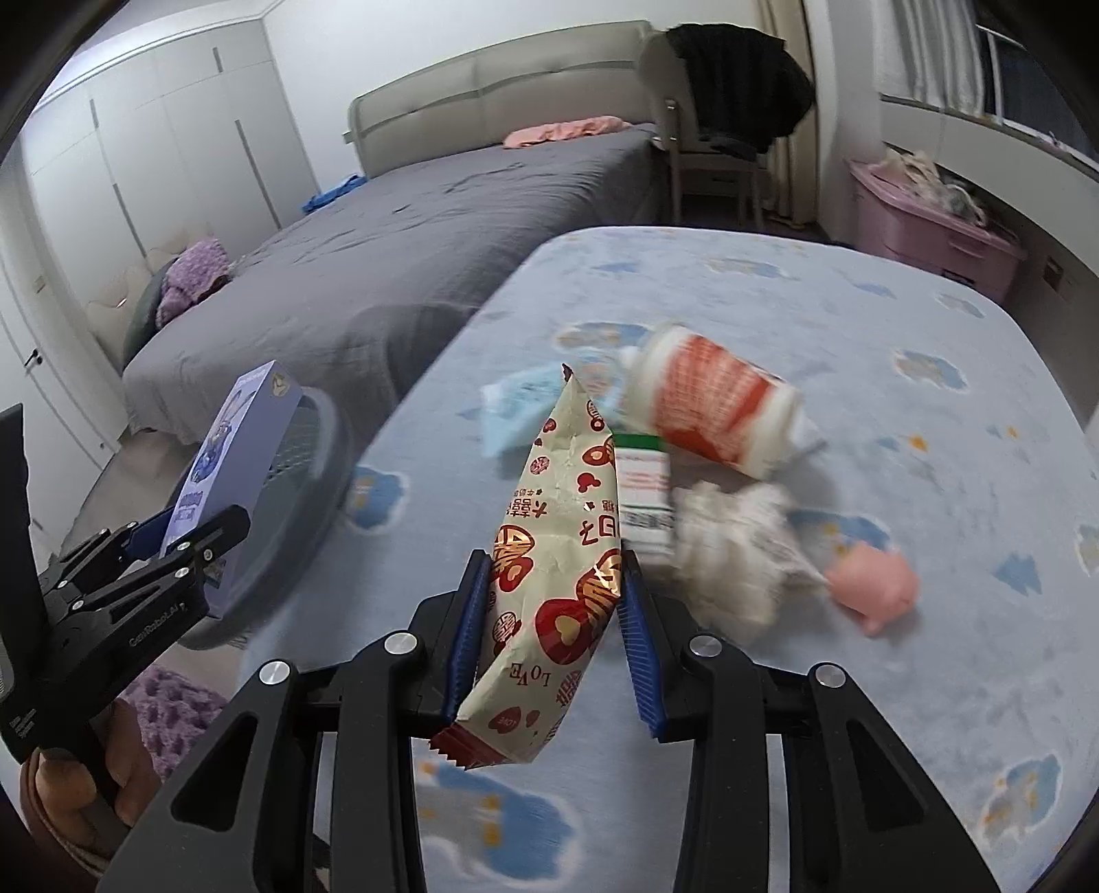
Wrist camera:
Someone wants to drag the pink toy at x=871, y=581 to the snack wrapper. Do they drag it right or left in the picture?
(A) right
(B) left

B

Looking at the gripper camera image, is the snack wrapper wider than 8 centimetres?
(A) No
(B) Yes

A

